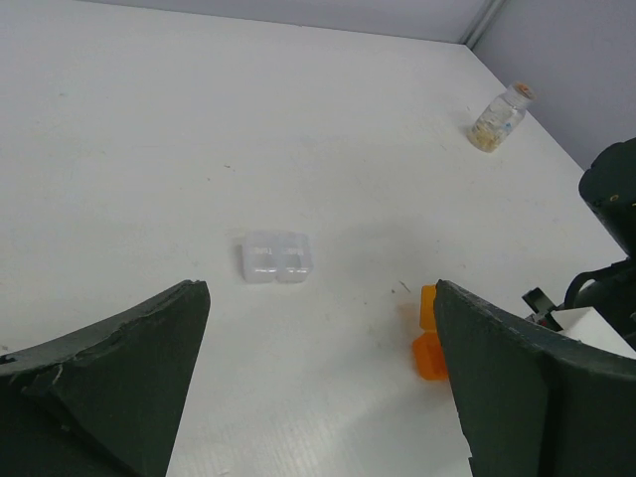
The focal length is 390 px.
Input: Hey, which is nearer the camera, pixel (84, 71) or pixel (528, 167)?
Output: pixel (84, 71)
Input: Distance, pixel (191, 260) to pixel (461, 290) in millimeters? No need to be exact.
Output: 252 millimetres
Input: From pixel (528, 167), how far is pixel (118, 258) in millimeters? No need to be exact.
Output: 587 millimetres
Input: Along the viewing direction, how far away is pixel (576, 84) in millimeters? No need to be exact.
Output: 690 millimetres
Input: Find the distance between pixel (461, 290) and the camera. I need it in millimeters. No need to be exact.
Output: 127 millimetres
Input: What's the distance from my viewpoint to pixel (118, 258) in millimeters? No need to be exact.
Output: 307 millimetres
